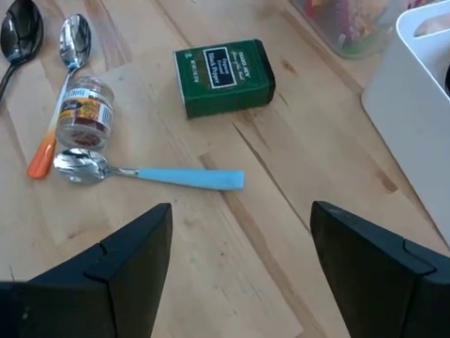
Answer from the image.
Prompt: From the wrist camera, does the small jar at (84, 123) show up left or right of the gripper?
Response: left

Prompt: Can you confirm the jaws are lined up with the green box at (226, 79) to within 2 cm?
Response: no

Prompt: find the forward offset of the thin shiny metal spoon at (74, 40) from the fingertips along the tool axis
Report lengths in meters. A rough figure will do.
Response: around 0.22 m

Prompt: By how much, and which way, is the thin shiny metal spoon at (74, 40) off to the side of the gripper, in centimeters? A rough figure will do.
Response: 15 cm left

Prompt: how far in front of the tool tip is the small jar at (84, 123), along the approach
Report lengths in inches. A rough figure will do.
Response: around 5 in

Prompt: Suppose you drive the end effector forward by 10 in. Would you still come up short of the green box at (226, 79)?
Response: no

